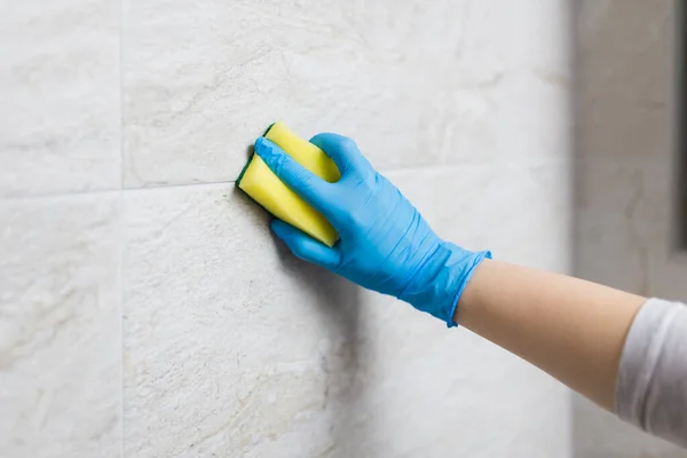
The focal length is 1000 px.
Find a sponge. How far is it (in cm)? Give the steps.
Location: (283, 194)
Edge pixels: (265, 133), (328, 245)
Span in pixels = √((328 - 265)² + (245 - 133)²) = 129 px
Physical span ≈ 9.9 cm
Depth = focal length × physical span / span in pixels = 1000 × 9.9 / 129 = 76.7 cm
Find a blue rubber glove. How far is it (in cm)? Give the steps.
Location: (372, 230)
Edge pixels: (258, 139), (457, 299)
Span in pixels = √((457 - 258)² + (299 - 139)²) = 255 px
Physical span ≈ 20.2 cm
Depth = focal length × physical span / span in pixels = 1000 × 20.2 / 255 = 79.2 cm
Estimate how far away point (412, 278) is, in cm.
80.9
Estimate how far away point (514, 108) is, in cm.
103.9
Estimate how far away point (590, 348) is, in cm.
73.4
